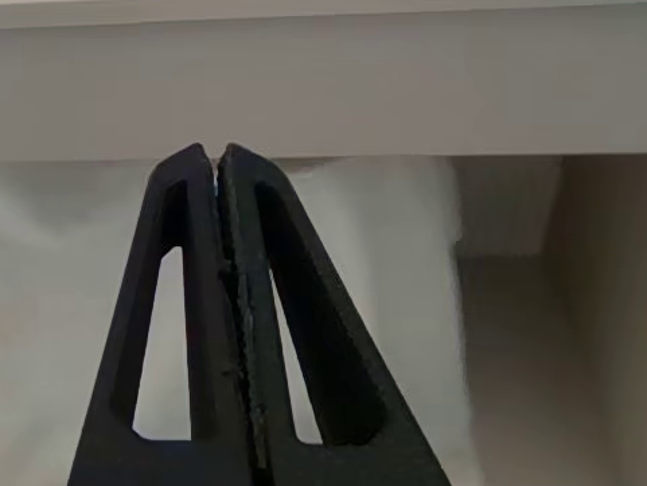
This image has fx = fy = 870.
### Which is closer to where the photo was taken from, the point at column 502, row 383 or the point at column 145, row 84?
the point at column 145, row 84

### Please report the distance between the lens and the point at column 227, row 38.
around 42.8 cm

### Does the point at column 531, row 339 or the point at column 453, row 323 sit farther from the camera?
the point at column 531, row 339

### What's the distance to the point at column 139, row 96 from the camera position?
around 44.8 cm

### How far off is the point at column 227, row 38 from the point at column 145, row 84?
around 5.1 cm

### Please give distance of the point at column 453, row 323 from the point at column 502, row 383.
around 14.6 cm

### How far does the camera sit from the point at column 155, row 105?
around 45.3 cm

### How long would a straight line from the point at column 155, row 105 to the point at column 139, row 96 be?
around 1.0 cm

